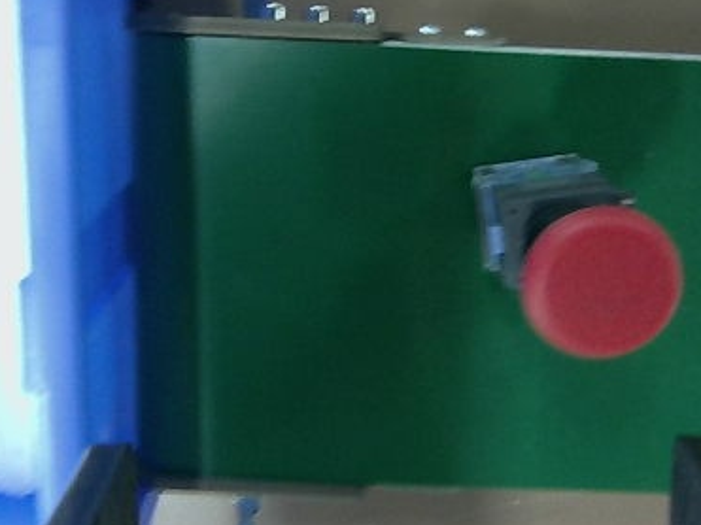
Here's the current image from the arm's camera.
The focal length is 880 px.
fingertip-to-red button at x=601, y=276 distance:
9 centimetres
